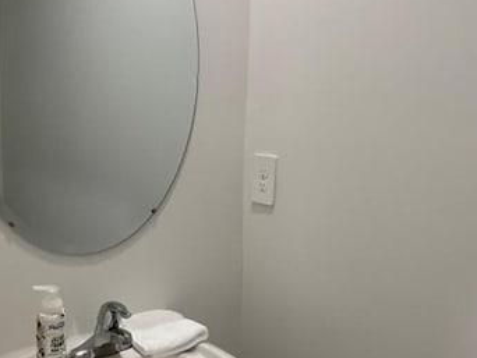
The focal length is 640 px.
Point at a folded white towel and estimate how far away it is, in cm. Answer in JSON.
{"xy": [163, 332], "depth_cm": 130.8}
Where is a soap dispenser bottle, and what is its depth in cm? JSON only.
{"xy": [50, 330], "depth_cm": 118.6}
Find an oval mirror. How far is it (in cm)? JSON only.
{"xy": [67, 39], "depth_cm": 126.9}
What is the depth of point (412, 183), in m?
1.165
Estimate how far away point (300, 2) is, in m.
1.346
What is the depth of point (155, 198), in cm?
138.4
